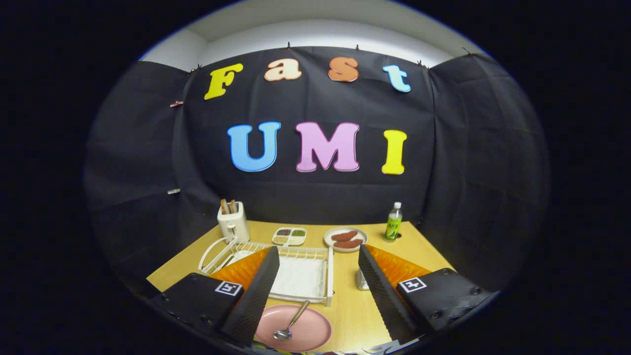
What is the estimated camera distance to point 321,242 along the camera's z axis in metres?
0.69

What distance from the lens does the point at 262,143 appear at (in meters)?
0.82

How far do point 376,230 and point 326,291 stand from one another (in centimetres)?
49.8

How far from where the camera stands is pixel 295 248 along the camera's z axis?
1.748 feet

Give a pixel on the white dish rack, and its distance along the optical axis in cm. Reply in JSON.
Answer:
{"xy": [300, 275], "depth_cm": 45.2}

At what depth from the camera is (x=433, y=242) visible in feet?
2.78

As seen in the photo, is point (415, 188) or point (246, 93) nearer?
point (246, 93)

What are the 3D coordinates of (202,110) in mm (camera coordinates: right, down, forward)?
(-766, -551, 740)

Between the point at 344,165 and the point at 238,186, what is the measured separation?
634mm

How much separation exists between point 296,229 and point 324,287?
443mm

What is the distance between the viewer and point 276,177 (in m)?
0.88

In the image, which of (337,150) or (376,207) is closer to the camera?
(337,150)

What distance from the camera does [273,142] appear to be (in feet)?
2.72

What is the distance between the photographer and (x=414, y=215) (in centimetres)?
98.0

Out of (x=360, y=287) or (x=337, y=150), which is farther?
(x=337, y=150)

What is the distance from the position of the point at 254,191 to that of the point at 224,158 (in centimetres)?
29.9

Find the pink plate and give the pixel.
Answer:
(305, 333)

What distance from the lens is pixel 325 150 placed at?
2.806 ft

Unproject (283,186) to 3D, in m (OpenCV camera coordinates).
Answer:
(-0.201, 0.014, 0.890)
